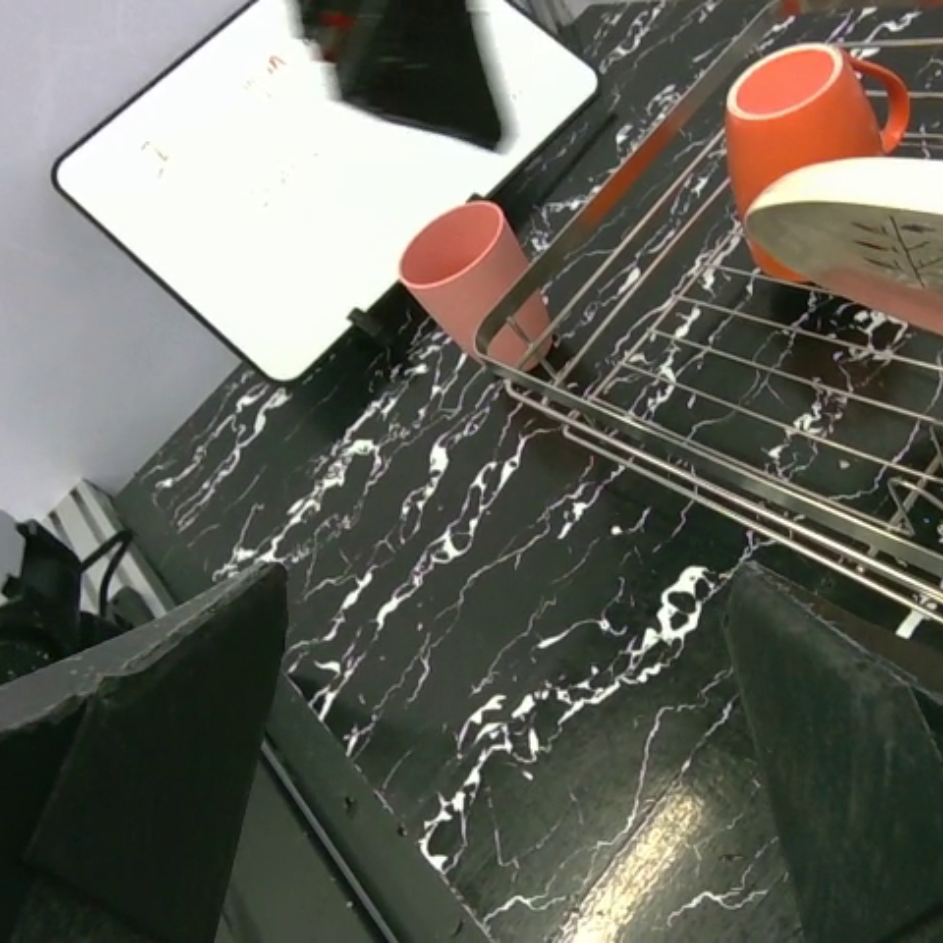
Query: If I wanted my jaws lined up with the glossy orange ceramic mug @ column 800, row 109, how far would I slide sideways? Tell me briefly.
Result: 0.145 m to the right or so.
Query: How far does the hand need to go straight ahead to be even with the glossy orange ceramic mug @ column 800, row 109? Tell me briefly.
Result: 0.295 m forward.
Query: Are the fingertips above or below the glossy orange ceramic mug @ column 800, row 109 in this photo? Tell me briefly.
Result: In the photo, the fingertips are below the glossy orange ceramic mug @ column 800, row 109.
